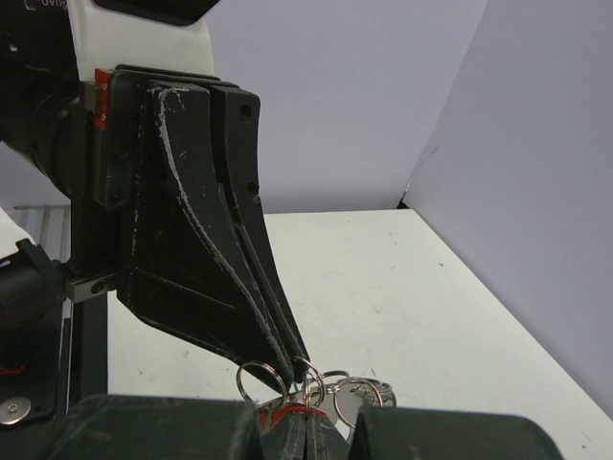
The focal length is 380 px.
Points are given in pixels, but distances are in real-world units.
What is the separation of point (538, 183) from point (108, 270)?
0.719m

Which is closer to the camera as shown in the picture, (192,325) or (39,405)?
(192,325)

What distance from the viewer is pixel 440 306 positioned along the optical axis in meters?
0.642

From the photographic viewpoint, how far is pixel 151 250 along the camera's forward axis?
14.7 centimetres

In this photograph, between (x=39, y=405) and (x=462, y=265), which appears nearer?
(x=39, y=405)

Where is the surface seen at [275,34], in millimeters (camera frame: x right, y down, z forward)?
(-47, -315, 607)

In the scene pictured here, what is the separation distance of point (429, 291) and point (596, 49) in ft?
1.480

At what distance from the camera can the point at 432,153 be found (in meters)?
0.887

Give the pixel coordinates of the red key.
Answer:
[280,415]

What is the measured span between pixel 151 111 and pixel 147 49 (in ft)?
0.073

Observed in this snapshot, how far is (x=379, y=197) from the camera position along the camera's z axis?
0.967 meters

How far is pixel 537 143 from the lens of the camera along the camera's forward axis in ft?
2.159

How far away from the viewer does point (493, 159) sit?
0.741 m

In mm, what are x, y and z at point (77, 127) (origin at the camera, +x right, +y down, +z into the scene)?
(-76, -34, 125)

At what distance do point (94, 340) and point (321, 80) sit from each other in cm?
55.5

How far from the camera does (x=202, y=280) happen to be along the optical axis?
14.3 centimetres

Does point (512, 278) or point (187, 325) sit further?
point (512, 278)

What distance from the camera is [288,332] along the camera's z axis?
13.9 centimetres
